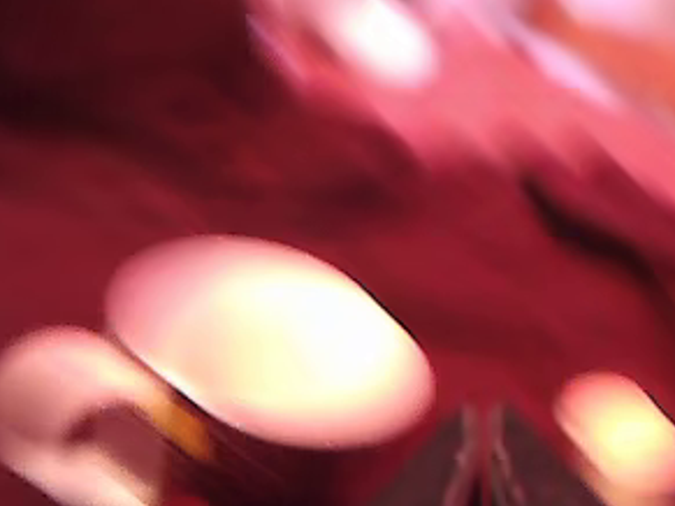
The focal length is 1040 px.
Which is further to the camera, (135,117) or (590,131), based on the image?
(590,131)

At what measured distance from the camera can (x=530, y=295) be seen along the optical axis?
49.7 centimetres

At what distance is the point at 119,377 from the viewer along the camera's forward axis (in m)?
0.305

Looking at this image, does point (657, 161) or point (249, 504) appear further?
point (657, 161)

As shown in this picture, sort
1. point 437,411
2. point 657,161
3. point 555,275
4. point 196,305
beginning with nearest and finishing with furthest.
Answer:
point 196,305
point 437,411
point 555,275
point 657,161

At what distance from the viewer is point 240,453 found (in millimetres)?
292

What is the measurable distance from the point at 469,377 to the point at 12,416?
8.00 inches

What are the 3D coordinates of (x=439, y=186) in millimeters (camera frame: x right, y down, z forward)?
(56, -37, 576)

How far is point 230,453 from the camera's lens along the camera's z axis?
292mm

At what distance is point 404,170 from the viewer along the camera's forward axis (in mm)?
564

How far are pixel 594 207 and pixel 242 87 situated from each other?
0.203 metres

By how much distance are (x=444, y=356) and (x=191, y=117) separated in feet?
0.623

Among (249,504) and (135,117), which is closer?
(249,504)

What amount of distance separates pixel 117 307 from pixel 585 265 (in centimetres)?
24.6

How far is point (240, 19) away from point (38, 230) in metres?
0.164

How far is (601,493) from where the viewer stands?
1.247ft

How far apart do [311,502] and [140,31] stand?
305mm

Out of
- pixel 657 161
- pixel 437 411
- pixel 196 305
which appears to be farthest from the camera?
pixel 657 161

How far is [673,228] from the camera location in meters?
0.575

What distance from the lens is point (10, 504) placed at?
1.112 ft

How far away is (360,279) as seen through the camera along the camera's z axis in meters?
0.483

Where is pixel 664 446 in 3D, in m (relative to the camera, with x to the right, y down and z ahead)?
(0.117, 0.070, 0.370)

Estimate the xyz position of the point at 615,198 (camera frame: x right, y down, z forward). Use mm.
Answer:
(158, -31, 584)
